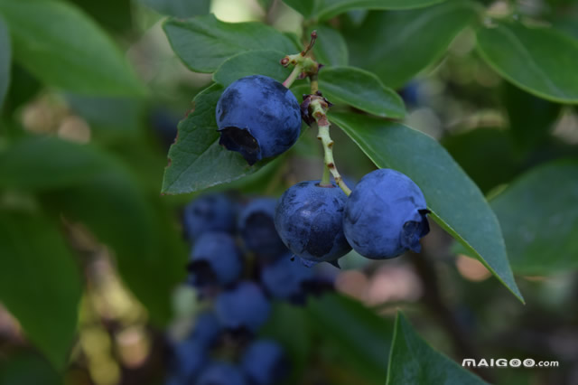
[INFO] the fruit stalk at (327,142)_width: 2mm
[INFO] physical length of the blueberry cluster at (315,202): 37mm
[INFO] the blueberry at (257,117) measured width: 14mm
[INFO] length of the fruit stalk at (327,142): 18mm
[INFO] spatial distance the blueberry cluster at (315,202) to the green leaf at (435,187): 23mm
